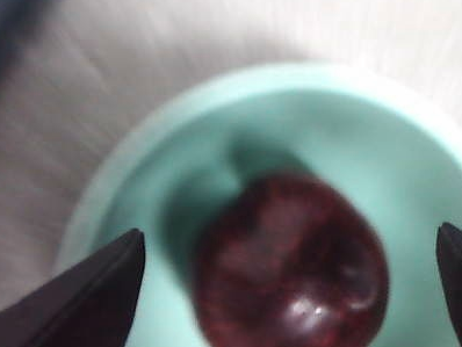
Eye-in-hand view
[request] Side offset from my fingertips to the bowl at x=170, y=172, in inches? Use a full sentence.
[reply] To be in line with the bowl at x=170, y=172, the fingertips should slide 1.6 in left.
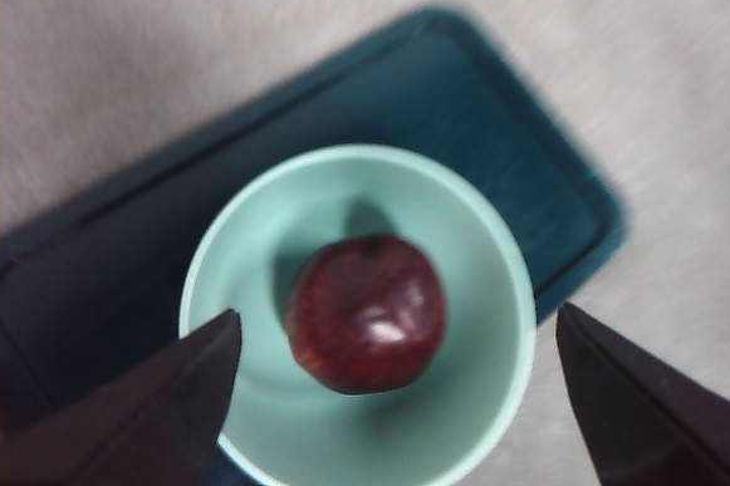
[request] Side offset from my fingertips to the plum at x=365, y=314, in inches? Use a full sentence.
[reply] To be in line with the plum at x=365, y=314, the fingertips should slide 0.6 in left.
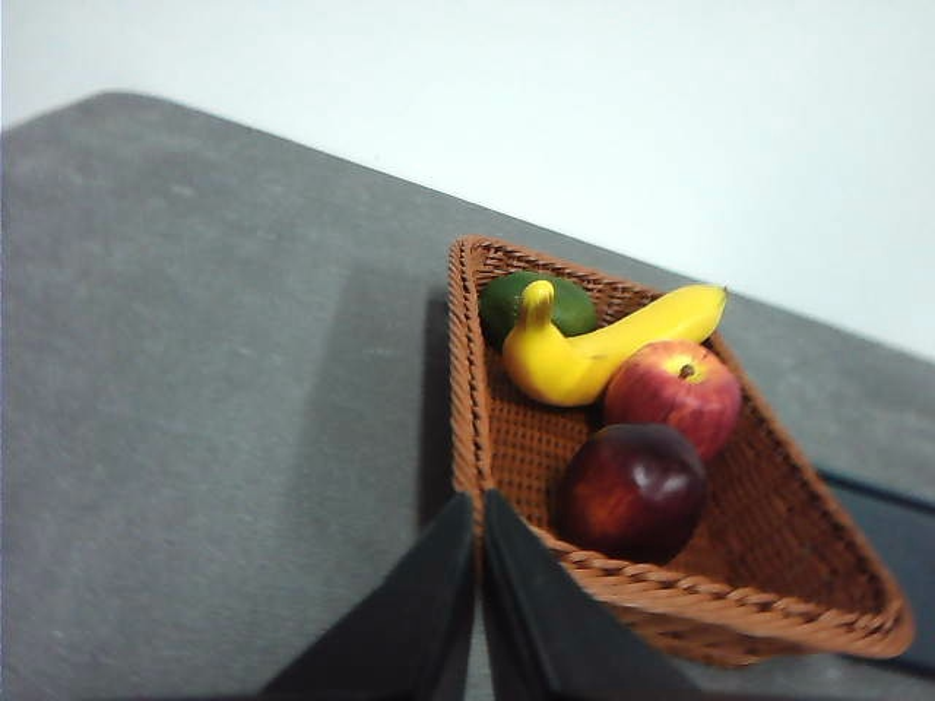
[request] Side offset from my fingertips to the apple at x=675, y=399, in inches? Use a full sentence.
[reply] To be in line with the apple at x=675, y=399, the fingertips should slide 3.9 in right.
